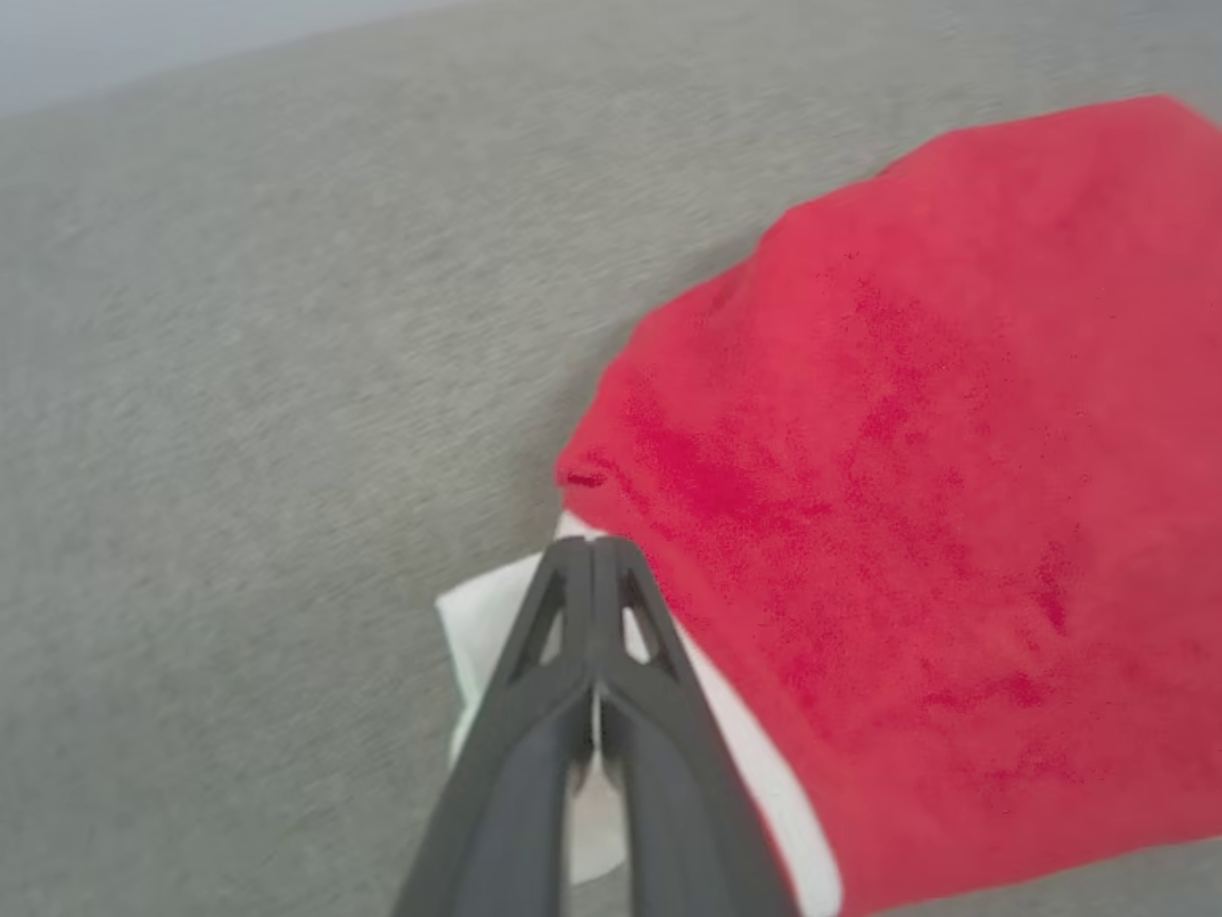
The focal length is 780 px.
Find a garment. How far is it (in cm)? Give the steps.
Position in the image: (1098, 465)
Endpoints: (1041, 118), (1200, 837)
Apparent size = sqrt((1200 - 1041)^2 + (837 - 118)^2) = 736 px
True size ≈ 21.1 cm
Depth = focal length * true size / apparent size = 780 * 21.1 / 736 = 22.4 cm
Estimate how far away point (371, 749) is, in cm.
20.3
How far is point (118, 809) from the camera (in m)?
0.195
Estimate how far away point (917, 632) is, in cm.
19.4
